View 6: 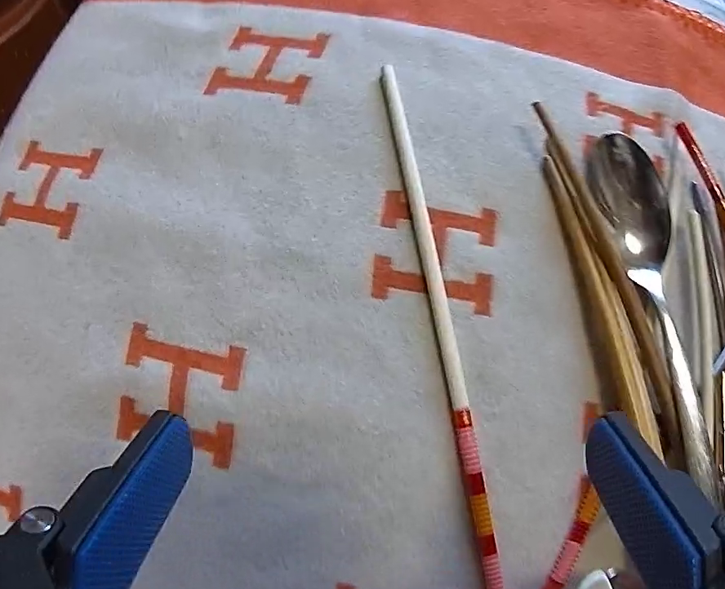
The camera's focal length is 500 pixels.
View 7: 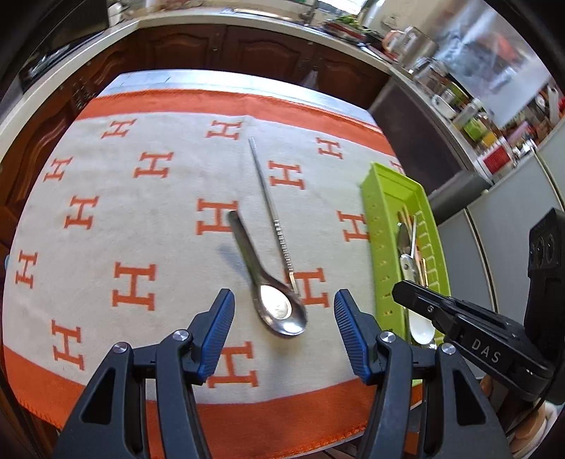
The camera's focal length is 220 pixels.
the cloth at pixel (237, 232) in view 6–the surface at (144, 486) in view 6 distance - 11 cm
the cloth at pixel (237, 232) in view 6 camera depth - 19 cm
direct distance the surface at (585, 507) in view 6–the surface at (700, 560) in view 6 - 11 cm
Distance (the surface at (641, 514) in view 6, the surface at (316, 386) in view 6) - 12 cm
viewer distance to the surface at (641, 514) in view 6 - 8 cm
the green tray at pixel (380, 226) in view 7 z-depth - 25 cm
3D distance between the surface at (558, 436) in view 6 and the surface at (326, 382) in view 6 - 9 cm
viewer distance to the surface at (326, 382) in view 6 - 17 cm
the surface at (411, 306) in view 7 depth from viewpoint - 14 cm
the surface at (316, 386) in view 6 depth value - 17 cm
